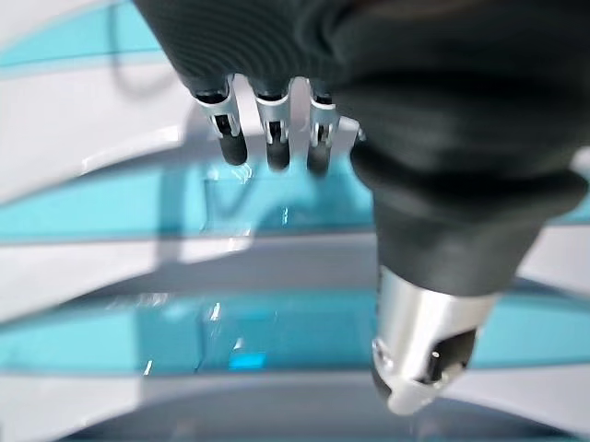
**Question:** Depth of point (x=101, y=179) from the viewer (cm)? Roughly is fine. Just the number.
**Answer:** 16

